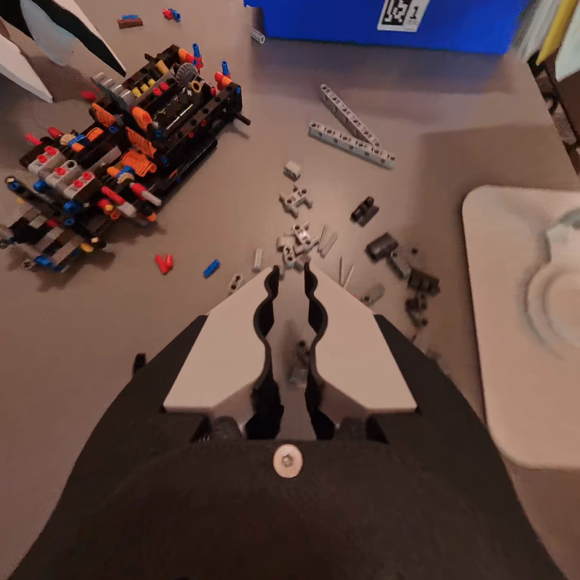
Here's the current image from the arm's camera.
From where the picture was taken, the point at <20, 253> is about 20 cm away.
From where the picture was taken, the point at <240, 52> is about 26 cm away.
From where the picture was taken, the point at <340, 384> is about 7 cm away.
